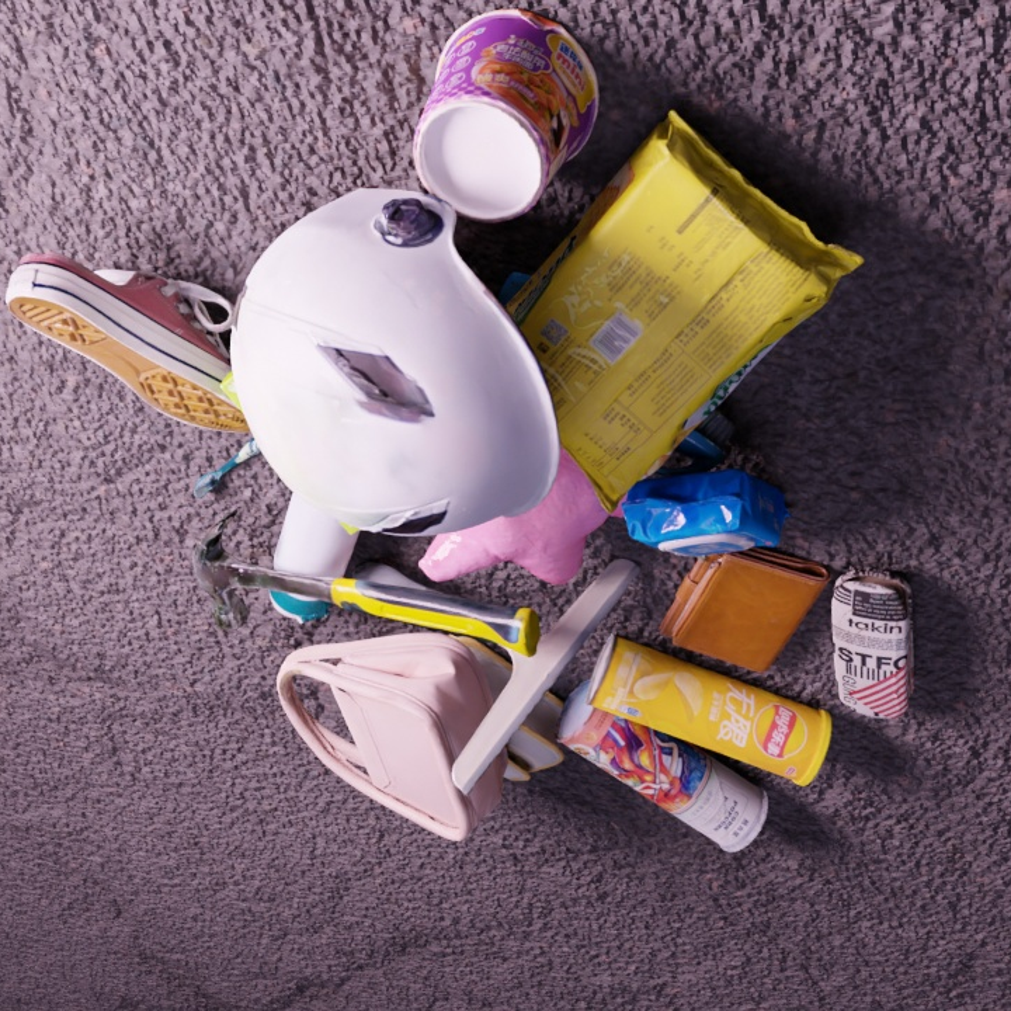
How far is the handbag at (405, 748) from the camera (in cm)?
121.0
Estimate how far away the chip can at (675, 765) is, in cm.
123.9
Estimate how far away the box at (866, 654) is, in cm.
107.5
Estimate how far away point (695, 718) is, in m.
1.130
